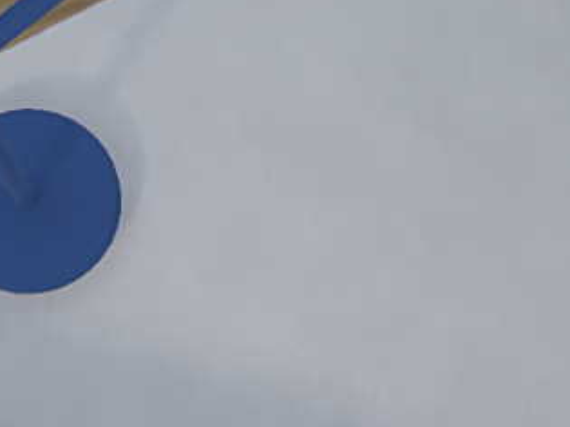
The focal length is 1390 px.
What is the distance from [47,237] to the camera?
0.917 meters

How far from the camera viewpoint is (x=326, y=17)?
96.7cm

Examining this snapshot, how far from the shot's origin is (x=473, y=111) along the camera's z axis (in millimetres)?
966

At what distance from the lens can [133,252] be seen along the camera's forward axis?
934mm

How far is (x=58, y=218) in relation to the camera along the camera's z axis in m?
0.919

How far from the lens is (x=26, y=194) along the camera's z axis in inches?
34.12
